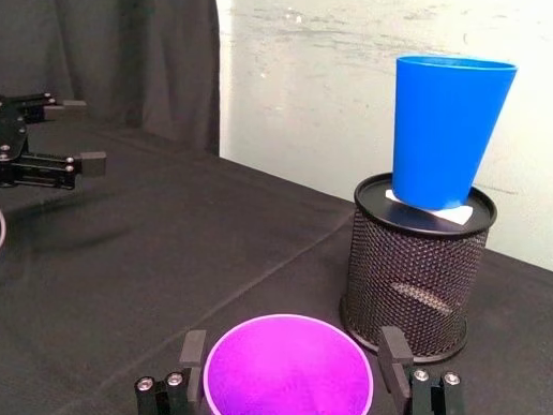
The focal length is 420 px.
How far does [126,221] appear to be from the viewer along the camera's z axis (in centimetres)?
43.0

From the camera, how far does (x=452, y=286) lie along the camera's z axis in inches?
9.62

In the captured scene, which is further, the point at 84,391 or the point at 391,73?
the point at 391,73

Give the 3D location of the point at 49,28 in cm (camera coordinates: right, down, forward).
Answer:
(-38.6, -30.5, 69.8)

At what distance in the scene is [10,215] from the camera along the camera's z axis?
0.428m

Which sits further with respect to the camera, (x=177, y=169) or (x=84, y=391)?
(x=177, y=169)

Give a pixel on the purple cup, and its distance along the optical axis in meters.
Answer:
[287,380], 0.170 meters

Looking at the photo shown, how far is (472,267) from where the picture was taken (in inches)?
9.69

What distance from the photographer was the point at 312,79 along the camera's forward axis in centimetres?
82.0

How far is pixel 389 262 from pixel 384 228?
2.1 centimetres

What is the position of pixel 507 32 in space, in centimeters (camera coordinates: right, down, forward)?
(32.3, -24.5, 59.6)

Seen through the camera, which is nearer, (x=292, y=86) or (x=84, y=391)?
(x=84, y=391)

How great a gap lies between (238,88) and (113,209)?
574 millimetres

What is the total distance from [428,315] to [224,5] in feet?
2.734

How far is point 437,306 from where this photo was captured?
0.250 m

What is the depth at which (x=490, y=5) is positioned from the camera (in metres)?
0.598

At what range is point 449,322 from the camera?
0.259 m

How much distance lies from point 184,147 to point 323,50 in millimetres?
329
